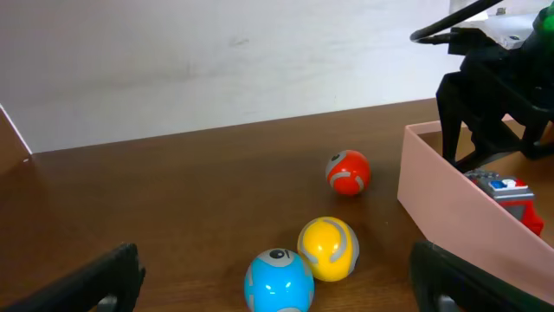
the red ball at (347, 172) distance along gripper axis:
235 mm
camera-to-yellow ball at (327, 239) distance:
250 mm
left or right from the gripper to the yellow ball at (327, 239):
Right
the red ball at (347, 172) sideways distance from gripper:
Right 86 mm
